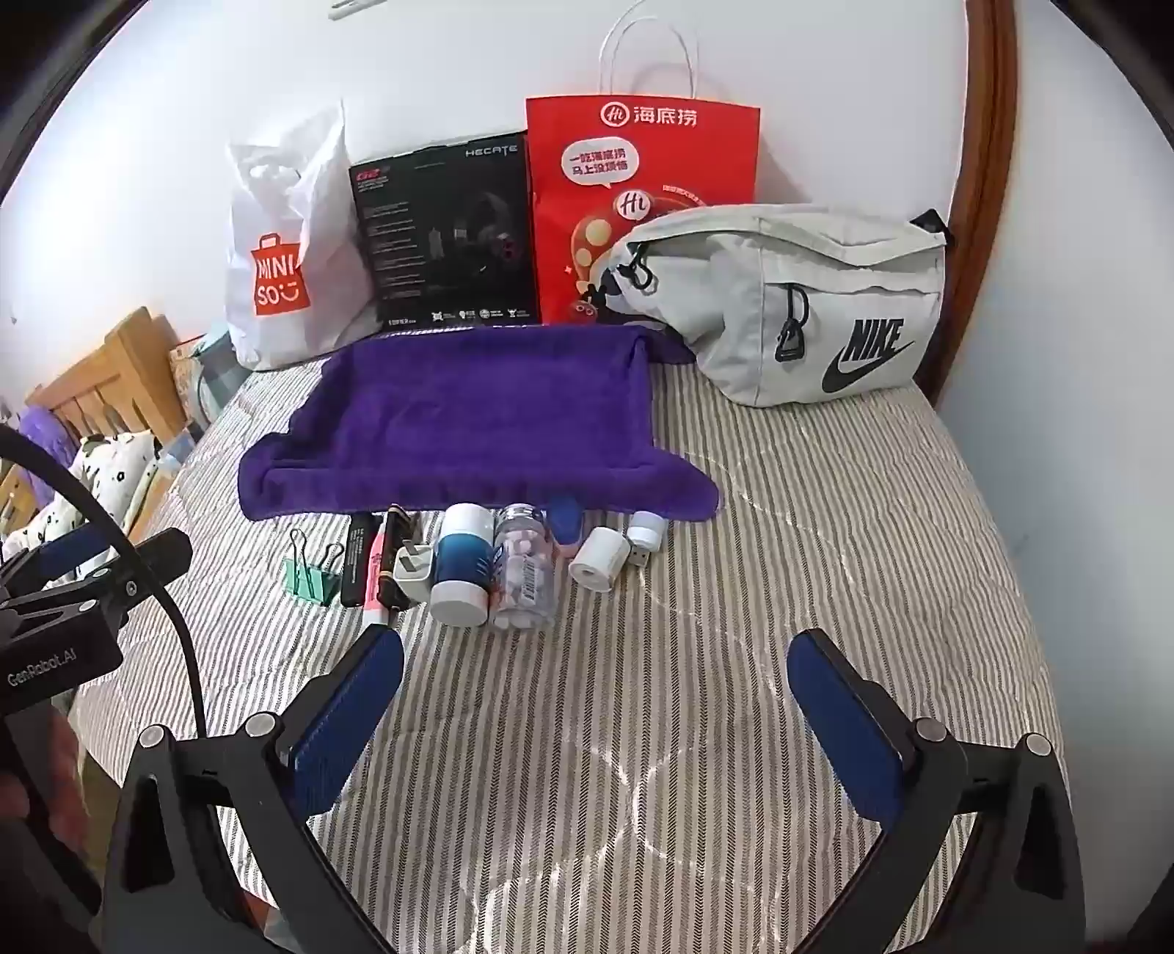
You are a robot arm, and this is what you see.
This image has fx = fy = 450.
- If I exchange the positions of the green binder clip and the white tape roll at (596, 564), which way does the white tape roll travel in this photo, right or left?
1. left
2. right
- 1
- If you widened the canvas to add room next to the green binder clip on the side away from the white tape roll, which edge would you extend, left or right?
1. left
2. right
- 1
